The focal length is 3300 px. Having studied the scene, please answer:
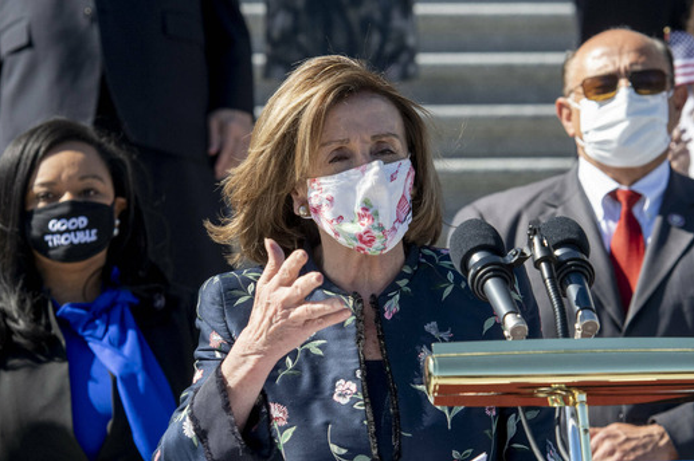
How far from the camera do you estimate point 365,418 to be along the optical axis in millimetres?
5190

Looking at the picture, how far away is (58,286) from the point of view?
26.1 ft

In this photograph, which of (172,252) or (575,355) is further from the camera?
(172,252)

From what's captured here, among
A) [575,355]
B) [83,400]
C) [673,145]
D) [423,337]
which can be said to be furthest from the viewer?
[673,145]

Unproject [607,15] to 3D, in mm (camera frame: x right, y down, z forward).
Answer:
(894, -740, 11338)

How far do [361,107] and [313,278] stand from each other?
3.10 ft

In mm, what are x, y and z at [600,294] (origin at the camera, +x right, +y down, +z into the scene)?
(595, 149, 7724)

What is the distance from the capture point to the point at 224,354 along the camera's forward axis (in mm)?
5354

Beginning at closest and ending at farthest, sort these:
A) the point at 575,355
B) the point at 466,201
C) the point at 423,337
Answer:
the point at 575,355
the point at 423,337
the point at 466,201

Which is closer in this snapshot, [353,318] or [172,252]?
[353,318]

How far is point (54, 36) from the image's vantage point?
958 centimetres

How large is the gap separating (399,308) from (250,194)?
1.39 feet

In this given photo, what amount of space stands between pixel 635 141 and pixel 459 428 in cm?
291

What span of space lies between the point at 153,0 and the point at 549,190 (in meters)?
2.00

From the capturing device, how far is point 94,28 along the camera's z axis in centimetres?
957

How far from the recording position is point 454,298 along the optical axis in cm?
548

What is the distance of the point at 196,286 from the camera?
9878 millimetres

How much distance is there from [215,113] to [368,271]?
444cm

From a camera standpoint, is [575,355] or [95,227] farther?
[95,227]

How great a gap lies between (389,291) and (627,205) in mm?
2600

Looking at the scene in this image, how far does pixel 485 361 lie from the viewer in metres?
4.05

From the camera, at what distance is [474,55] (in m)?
14.7

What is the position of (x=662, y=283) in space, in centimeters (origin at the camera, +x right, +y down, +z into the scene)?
(73, 12, 767)
